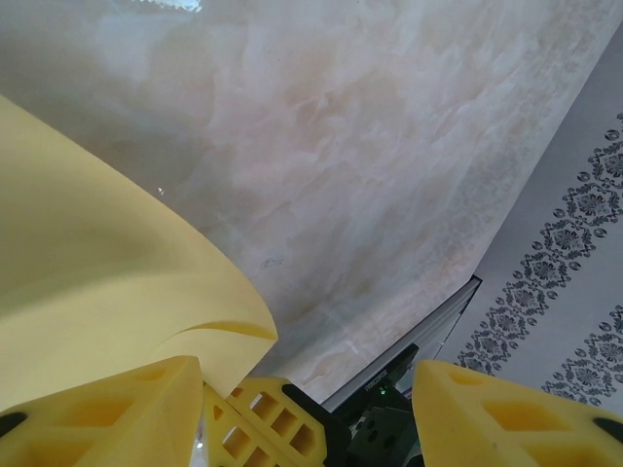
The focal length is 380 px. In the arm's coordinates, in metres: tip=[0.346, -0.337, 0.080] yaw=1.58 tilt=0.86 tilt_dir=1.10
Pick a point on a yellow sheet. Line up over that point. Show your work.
Yellow sheet: pixel (113, 287)
Spot straight below the gripper: (181, 253)
Offset right in the picture ≈ -0.022 m
Offset up in the picture ≈ -0.001 m
Picture right, in the arm's axes = (cos(yaw), sin(yaw)) = (cos(1.58), sin(1.58)) = (-0.009, 1.000)
Picture up, in the arm's axes = (-sin(yaw), cos(yaw)) = (-1.000, -0.009)
Move = offset right · picture right + offset up · picture up = -0.022 · (-0.009, 1.000) + (-0.001) · (-1.000, -0.009) = (0.001, -0.022) m
Target = tip + move = (0.346, -0.337) + (0.001, -0.022) = (0.347, -0.359) m
Distance to move = √(0.001² + (-0.022)²) = 0.022 m
Lined up already (within 0.02 m)? 0.022 ≥ 0.02, so no
